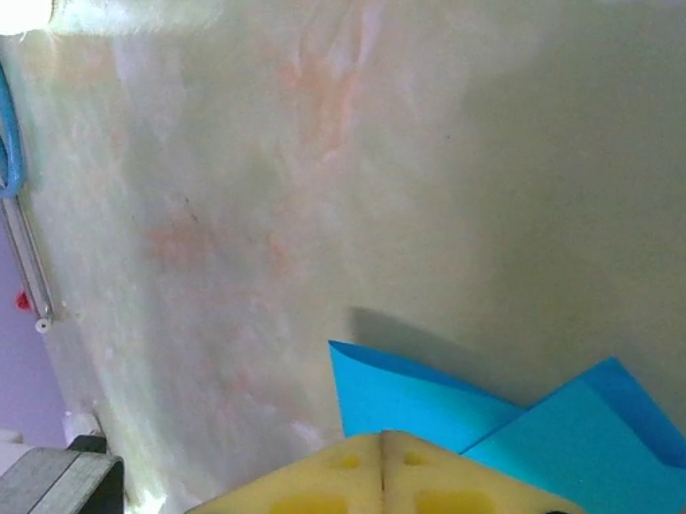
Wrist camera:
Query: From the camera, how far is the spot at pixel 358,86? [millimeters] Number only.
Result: 106
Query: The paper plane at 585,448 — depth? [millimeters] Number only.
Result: 85
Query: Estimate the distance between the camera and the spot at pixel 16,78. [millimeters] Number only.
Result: 345
